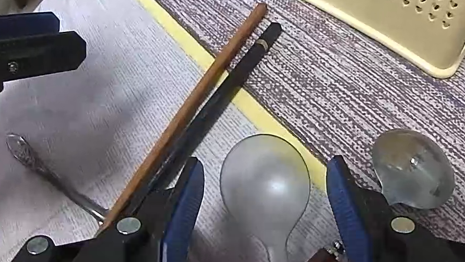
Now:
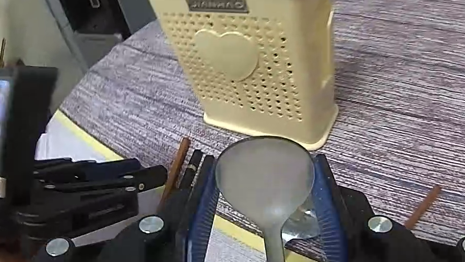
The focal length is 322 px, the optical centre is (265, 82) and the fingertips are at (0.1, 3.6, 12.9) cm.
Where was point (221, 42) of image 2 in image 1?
out of view
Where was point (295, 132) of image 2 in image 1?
[427, 43]
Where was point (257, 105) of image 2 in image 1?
out of view
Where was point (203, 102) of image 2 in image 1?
out of view
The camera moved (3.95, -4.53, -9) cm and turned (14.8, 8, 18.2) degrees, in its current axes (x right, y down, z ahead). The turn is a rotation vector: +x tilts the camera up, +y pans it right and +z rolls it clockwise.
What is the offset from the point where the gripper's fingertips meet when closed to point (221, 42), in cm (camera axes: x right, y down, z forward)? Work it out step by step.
Same point in image 1: out of view, so can't triangulate
Depth by eye ~ 23.9 cm
Right of the camera = (x - centre x) * depth / focal length = (221 - 265) * 23.9 / 322 = -3.3 cm
Down from the camera = (y - centre y) * depth / focal length = (42 - 82) * 23.9 / 322 = -3.0 cm
From the fingertips = (right, down, depth) - fingertips = (-3.3, -3.0, 23.9) - (0.1, 3.6, 12.9) = (-3.4, -6.6, 11.0) cm
Is that point where the fingertips would close? no
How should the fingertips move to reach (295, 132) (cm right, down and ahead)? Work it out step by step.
Same point in image 1: (427, 43)
Lens distortion: too large to triangulate
Depth by eye ~ 27.7 cm
Right of the camera = (x - centre x) * depth / focal length = (295 - 265) * 27.7 / 322 = 2.6 cm
Down from the camera = (y - centre y) * depth / focal length = (132 - 82) * 27.7 / 322 = 4.3 cm
From the fingertips = (right, down, depth) - fingertips = (2.6, 4.3, 27.7) - (0.1, 3.6, 12.9) = (2.5, 0.7, 14.8) cm
Is that point where the fingertips would close? no
